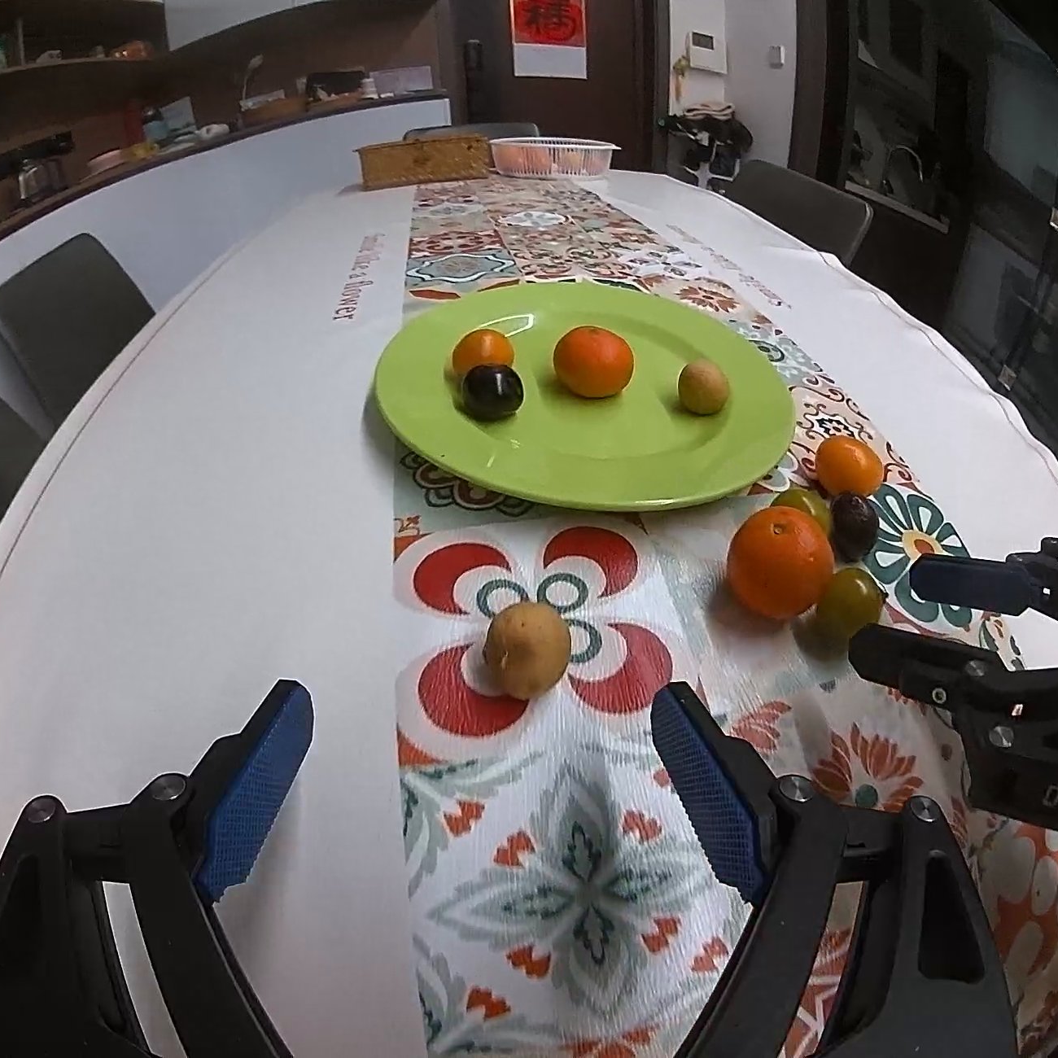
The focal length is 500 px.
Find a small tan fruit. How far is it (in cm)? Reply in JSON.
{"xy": [526, 652], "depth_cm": 13.7}
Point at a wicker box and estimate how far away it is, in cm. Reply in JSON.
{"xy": [404, 163], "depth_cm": 74.2}
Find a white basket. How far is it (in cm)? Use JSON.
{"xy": [521, 155], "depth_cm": 73.7}
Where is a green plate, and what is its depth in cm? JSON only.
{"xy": [630, 449], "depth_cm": 21.4}
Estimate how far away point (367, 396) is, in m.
0.263
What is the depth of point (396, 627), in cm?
17.0
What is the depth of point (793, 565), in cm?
13.9
